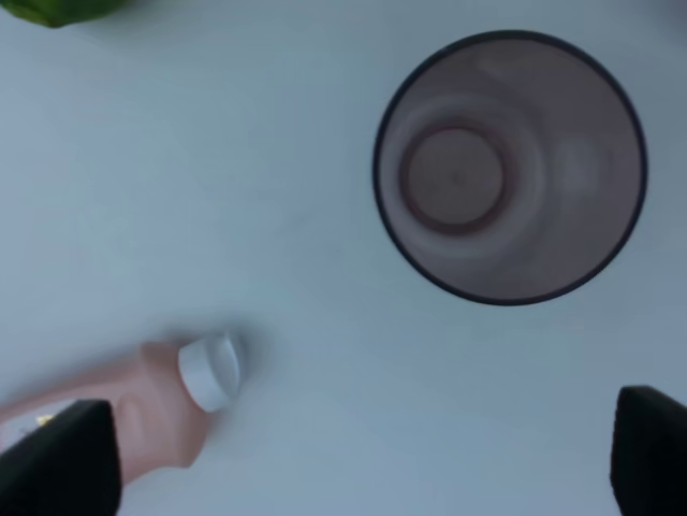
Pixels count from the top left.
Prompt: In this photo, does the translucent mauve cup at (510, 167) lie less than 60cm from the point the shot was taken from?
Response: Yep

Prompt: In this photo, does the pink white-capped bottle at (141, 404) lie less than 43cm from the point the shot was taken from?
Response: Yep

Prompt: In this photo, does pixel (207, 439) lie less than 49cm from the point the shot was taken from?
Response: Yep

Prompt: In this photo, does pixel (668, 357) lie less than 10cm from the point the shot was taken from?
Response: Nope

Prompt: In this photo, does pixel (284, 382) lie less than 15cm from the point the shot was taken from?
Response: Nope

Prompt: In this photo, does pixel (678, 299) lie less than 20cm from the point the shot was taken from?
Response: Nope

Prompt: Quick check: how far is the translucent mauve cup at (510, 167) from the pink white-capped bottle at (141, 404)?
Response: Around 17.2cm

Prompt: Pixel (212, 135) is how far from the camera?
Response: Around 25.9cm

